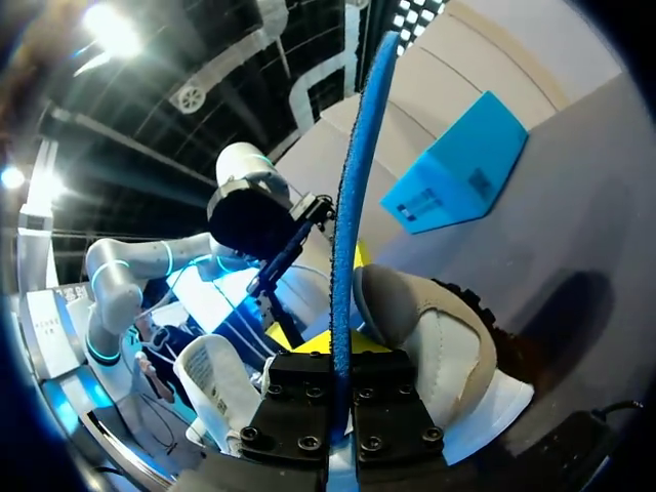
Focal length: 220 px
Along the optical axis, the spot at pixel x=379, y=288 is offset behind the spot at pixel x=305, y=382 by 3.0 cm.
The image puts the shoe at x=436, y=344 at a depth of 8.0 cm.
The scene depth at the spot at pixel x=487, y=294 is 17.3 cm.
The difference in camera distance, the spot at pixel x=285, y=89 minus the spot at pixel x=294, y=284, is 172.4 cm.
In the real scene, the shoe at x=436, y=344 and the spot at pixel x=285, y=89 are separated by 538.5 cm, point to point.
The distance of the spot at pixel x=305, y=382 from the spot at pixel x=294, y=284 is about 201.6 cm.
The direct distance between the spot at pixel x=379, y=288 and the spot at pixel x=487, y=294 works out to 14.5 cm.
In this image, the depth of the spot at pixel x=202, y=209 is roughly 481.1 cm.
